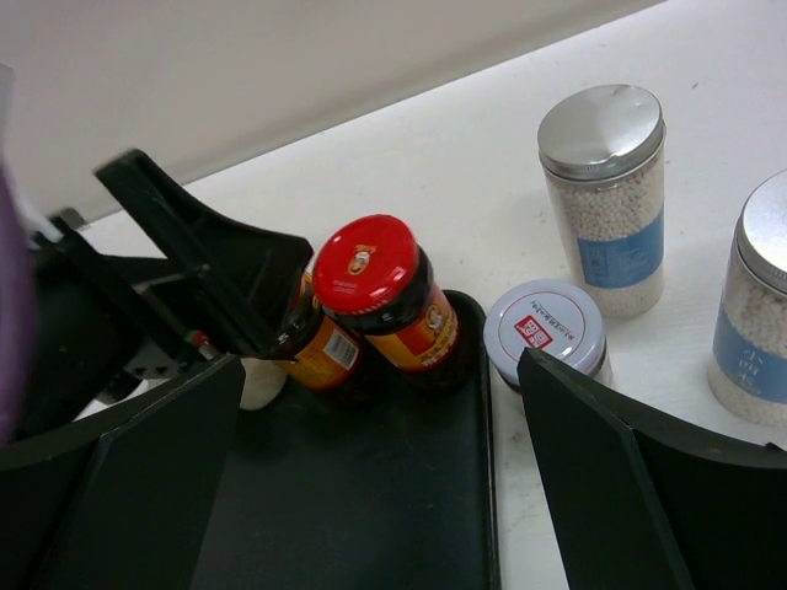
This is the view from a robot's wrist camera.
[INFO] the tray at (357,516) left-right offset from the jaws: Left 2.2 cm.
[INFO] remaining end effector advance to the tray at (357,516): 2.0 cm.
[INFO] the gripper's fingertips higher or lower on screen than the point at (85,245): Lower.
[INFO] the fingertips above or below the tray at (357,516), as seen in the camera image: Above.
